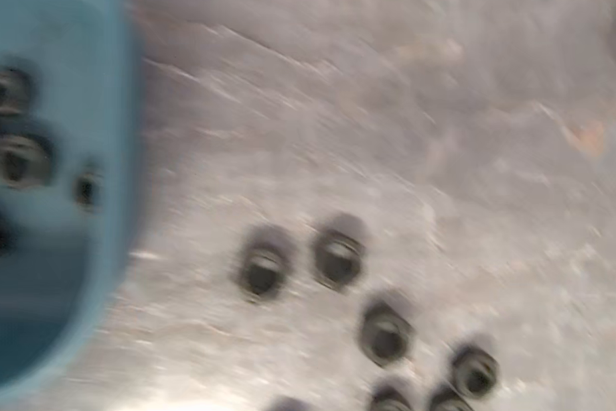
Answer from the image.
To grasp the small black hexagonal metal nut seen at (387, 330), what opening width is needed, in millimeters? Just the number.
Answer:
26
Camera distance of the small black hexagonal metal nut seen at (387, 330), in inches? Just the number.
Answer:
8.5
